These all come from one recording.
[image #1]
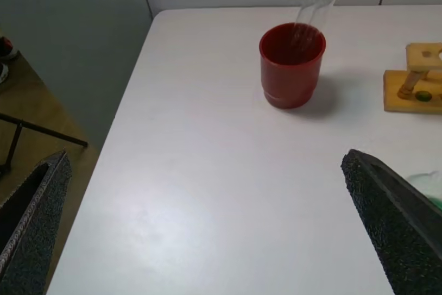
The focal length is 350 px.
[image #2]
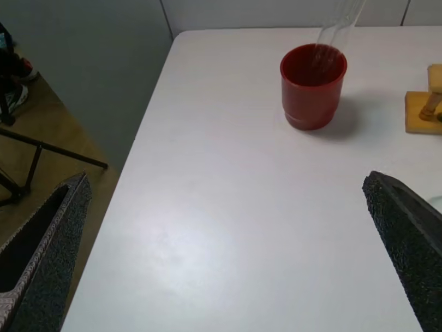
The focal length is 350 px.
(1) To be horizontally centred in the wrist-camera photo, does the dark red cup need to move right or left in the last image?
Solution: left
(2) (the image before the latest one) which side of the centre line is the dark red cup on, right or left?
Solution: right
